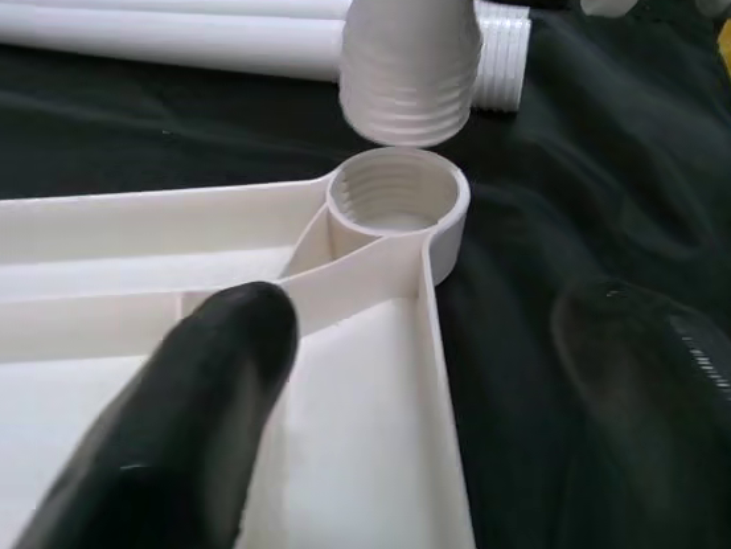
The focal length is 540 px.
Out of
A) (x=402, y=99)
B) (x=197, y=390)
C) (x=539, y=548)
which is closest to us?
(x=197, y=390)

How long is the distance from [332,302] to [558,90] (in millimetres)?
216

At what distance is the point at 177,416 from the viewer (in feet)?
0.199

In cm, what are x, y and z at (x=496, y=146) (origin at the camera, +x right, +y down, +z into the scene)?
(6.7, -6.6, 27.4)

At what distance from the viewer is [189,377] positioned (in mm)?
65

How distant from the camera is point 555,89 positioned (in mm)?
313

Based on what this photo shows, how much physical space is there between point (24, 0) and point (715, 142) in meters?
0.421

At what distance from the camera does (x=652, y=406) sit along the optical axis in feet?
0.228

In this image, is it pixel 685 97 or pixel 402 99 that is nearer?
pixel 402 99

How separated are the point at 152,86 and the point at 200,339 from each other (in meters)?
0.285

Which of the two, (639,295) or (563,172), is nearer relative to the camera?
(639,295)

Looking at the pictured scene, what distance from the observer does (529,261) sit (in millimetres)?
219

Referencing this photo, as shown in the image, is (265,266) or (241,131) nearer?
(265,266)

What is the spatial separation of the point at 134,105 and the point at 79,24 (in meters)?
0.079

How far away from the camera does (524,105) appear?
0.984 ft

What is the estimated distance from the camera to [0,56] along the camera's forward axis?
0.336m

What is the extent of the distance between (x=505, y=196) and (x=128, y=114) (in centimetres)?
20.3

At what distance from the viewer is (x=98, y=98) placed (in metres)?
0.300

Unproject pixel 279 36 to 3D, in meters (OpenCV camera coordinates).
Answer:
(-0.050, -0.139, 0.312)

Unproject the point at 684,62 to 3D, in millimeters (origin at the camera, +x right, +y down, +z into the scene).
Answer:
(210, -139, 346)

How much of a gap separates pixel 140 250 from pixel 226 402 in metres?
0.168

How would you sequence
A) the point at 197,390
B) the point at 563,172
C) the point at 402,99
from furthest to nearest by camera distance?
the point at 563,172
the point at 402,99
the point at 197,390

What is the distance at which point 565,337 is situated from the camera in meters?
0.092
